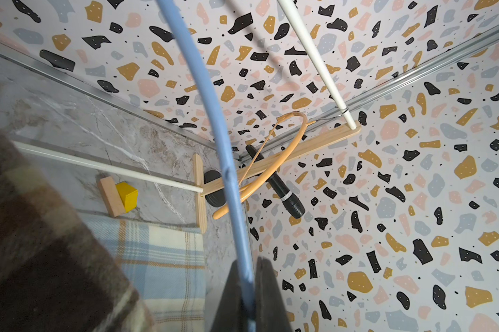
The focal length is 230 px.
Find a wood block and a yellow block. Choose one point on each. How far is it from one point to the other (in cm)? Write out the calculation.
Wood block: pixel (106, 183), depth ≈ 43.9 cm
Yellow block: pixel (128, 194), depth ≈ 45.7 cm
Gap across the image ≈ 4.1 cm
Depth gap = 45.7 - 43.9 = 1.8 cm
Straight-line distance = √(gap across the image² + depth gap²) = √(4.1² + 1.8²) = 4.5 cm
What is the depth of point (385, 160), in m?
0.702
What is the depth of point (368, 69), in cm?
66.7
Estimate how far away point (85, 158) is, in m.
0.438
